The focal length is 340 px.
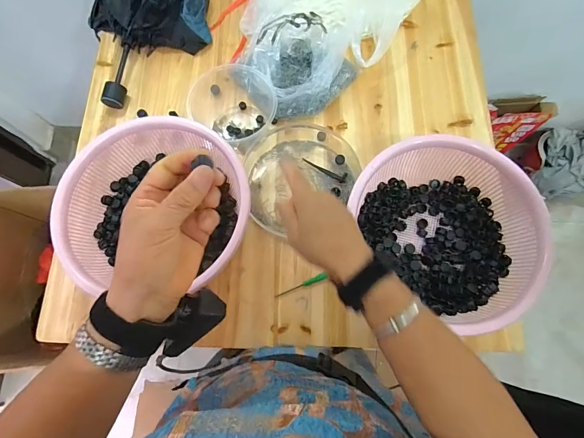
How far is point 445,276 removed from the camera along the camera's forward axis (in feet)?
1.765

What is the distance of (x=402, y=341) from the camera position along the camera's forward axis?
0.302m

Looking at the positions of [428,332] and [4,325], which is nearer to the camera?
[428,332]

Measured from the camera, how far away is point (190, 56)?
683mm

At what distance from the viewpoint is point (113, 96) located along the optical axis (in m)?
0.638

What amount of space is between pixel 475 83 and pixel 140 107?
644mm

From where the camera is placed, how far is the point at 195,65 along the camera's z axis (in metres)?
0.678

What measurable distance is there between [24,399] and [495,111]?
1347 mm

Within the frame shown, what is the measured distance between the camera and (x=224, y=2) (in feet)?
2.376

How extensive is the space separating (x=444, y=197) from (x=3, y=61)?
1546 mm

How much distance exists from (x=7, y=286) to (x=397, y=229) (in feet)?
3.890

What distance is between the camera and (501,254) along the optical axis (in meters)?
0.534

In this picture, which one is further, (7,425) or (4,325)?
(4,325)

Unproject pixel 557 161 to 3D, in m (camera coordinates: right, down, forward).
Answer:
(0.981, -0.213, 1.245)

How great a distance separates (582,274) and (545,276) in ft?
3.792

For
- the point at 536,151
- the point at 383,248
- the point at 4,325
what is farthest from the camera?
the point at 536,151

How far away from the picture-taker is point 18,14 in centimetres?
118.5

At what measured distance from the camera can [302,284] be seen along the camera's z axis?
1.852 feet

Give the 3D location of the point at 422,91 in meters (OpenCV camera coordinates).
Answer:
(0.252, -0.244, 0.646)

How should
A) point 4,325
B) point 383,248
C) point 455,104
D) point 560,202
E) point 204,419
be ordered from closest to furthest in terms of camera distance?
point 204,419 < point 383,248 < point 455,104 < point 4,325 < point 560,202

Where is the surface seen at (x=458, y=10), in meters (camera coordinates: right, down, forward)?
(0.345, -0.432, 0.692)

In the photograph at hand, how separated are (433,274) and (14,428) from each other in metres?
0.521

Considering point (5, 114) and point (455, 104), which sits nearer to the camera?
point (455, 104)
